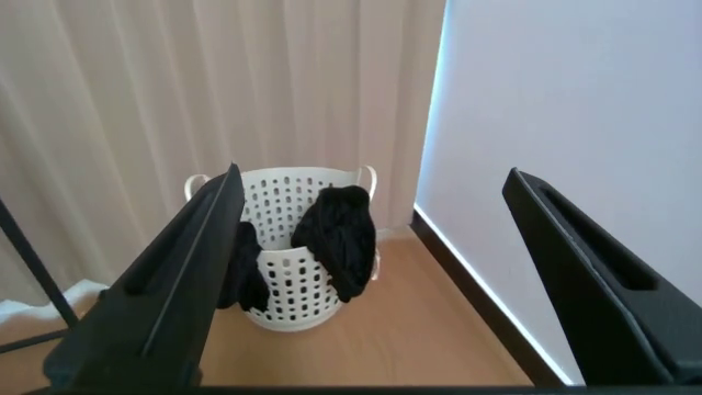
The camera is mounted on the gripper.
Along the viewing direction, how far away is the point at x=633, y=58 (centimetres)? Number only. 54
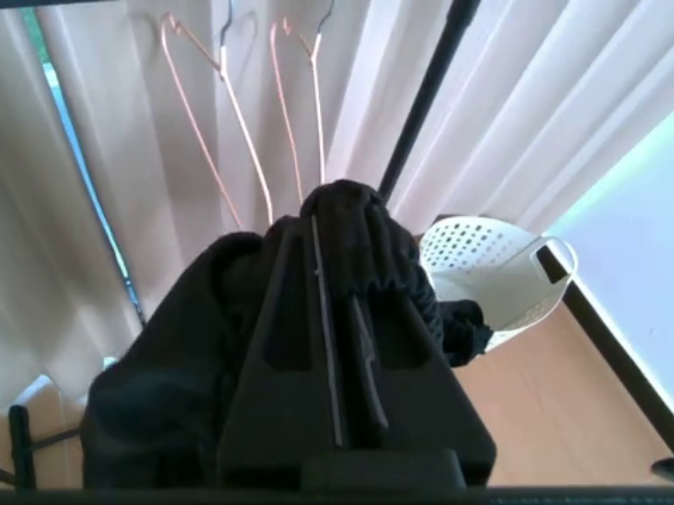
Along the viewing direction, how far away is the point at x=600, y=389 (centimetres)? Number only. 155
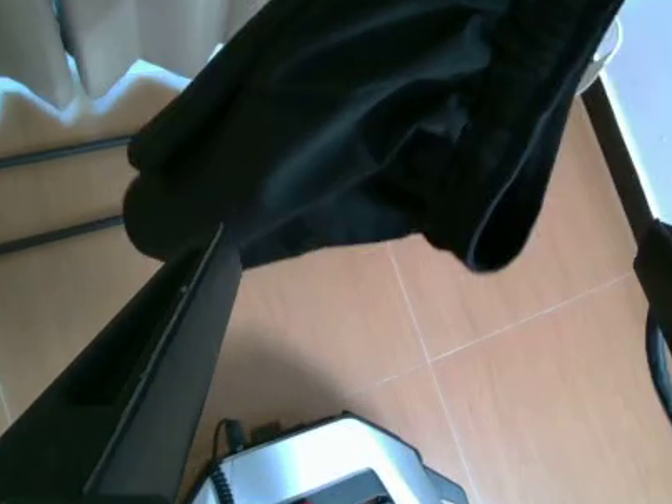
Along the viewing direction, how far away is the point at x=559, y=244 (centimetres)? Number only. 149
